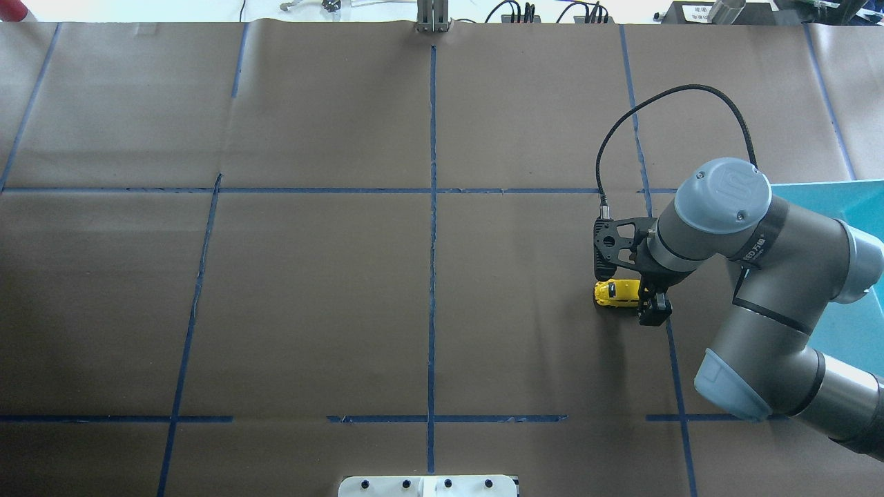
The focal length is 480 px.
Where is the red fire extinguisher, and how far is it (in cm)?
(10, 10), 114.2 cm
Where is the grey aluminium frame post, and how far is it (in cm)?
(432, 16), 99.1 cm
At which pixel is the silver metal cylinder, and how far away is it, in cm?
(722, 12), 107.6 cm
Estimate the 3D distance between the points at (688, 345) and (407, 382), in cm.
46.5
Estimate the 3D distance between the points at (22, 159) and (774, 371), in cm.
122.5
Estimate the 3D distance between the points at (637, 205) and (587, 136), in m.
0.17
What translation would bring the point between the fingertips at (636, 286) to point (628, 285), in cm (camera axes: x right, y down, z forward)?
-0.8, 0.0, 1.1
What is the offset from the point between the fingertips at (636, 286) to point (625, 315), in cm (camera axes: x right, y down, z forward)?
0.2, 5.3, 5.1
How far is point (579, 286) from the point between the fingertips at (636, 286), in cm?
9.7
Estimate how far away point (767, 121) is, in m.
0.96
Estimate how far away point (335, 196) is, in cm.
89.3
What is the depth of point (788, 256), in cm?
47.3
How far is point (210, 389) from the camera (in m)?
0.77
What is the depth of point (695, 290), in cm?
83.1
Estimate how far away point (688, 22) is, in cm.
105.5
